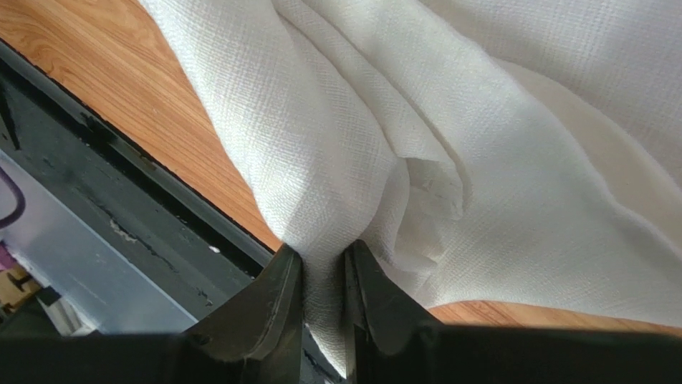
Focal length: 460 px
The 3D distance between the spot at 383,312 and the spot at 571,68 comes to 0.067 metres.
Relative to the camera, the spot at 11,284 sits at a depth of 3.898 metres.
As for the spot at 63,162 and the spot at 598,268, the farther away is the spot at 63,162.
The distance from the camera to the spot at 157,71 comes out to 0.199 metres.
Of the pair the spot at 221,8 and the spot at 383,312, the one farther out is the spot at 221,8.
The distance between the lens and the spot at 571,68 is 0.102 metres.
